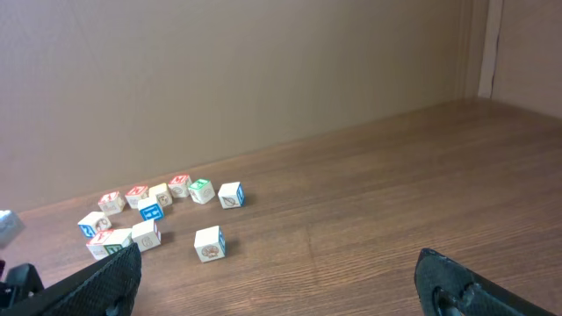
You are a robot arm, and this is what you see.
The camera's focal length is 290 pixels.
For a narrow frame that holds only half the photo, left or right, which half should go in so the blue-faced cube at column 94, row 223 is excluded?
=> Right
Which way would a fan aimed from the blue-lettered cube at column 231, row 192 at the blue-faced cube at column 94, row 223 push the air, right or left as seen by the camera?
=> Left
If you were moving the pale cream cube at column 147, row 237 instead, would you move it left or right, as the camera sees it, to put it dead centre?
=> Right
